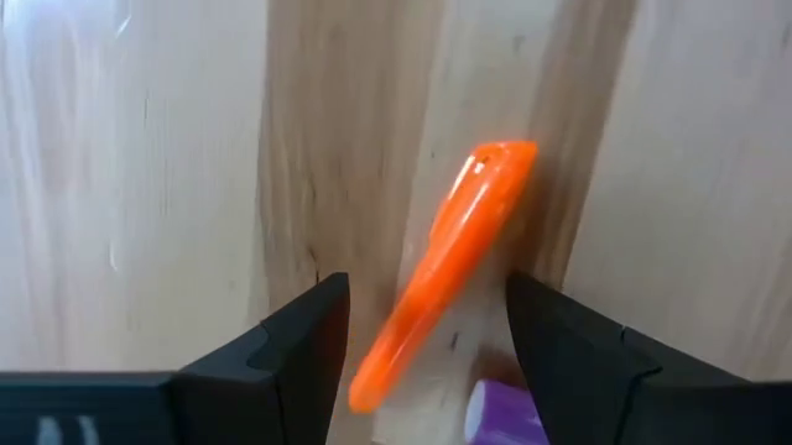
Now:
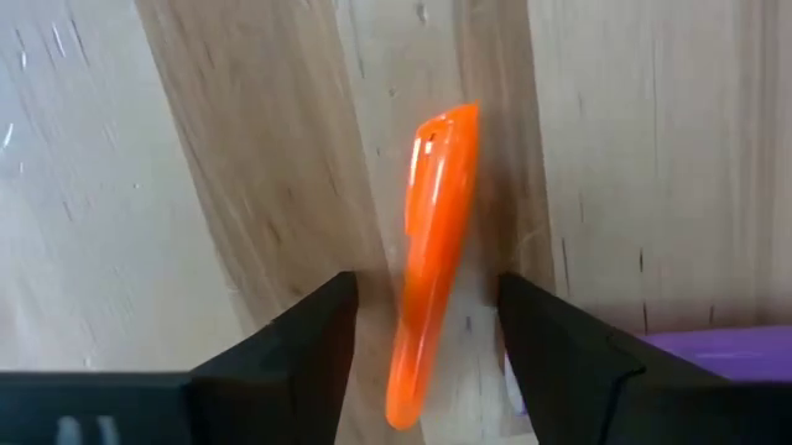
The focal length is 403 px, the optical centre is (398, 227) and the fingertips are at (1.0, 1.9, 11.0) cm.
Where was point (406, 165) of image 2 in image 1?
[450, 177]
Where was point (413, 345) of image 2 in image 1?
[393, 347]
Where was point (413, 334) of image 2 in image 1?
[397, 338]
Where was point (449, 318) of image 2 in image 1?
[438, 329]
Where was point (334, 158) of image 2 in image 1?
[390, 152]
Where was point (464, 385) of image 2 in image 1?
[430, 395]
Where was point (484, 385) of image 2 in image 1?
[447, 401]
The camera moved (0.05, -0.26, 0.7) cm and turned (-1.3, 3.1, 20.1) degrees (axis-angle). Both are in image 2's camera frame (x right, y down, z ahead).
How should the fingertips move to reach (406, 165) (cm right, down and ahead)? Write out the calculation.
Match in image 1: (450, 177)
Lens distortion: small
Corrected for the turn = (450, 177) rotated by (1.3, -3.1, -20.1) degrees = (407, 157)
Disparity in y = 157 − 165 = -8 px, too small to triangulate
Depth ≈ 9.0 cm
Right of the camera = (x − centre x) × depth ÷ focal length = (406 − 398) × 9.0 ÷ 403 = 0.2 cm
Down from the camera = (y − centre y) × depth ÷ focal length = (165 − 227) × 9.0 ÷ 403 = -1.4 cm
Offset = (right, down, depth) − fingertips = (0.2, -1.4, 9.0) − (1.0, 1.9, 11.0) = (-0.8, -3.3, -2.0) cm
If I closed now, would that point be between the fingertips? no
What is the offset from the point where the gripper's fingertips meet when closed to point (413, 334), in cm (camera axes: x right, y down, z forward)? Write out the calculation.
Match in image 1: (397, 338)
Lens distortion: small
Corrected for the turn = (397, 338) rotated by (1.3, -3.1, -20.1) degrees = (412, 326)
Disparity in y = 326 − 334 = -8 px, too small to triangulate
Depth ≈ 9.5 cm
Right of the camera = (x − centre x) × depth ÷ focal length = (413 − 398) × 9.5 ÷ 403 = 0.4 cm
Down from the camera = (y − centre y) × depth ÷ focal length = (334 − 227) × 9.5 ÷ 403 = 2.5 cm
Offset = (right, down, depth) − fingertips = (0.4, 2.5, 9.5) − (1.0, 1.9, 11.0) = (-0.6, 0.6, -1.5) cm
If I closed now, would that point be between the fingertips? yes
